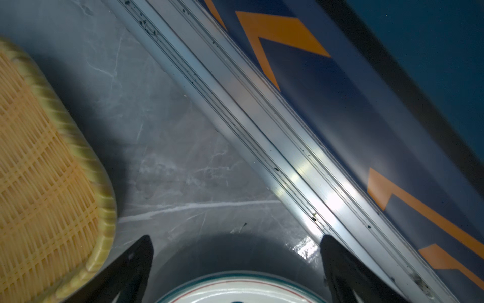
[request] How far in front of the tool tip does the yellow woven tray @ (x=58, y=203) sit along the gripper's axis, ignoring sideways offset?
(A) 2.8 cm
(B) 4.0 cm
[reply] B
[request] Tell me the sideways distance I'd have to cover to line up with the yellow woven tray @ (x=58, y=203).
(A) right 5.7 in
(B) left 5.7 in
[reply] B
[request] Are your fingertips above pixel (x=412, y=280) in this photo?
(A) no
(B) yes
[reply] B
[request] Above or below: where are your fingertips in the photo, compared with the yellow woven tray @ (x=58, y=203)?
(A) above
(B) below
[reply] B
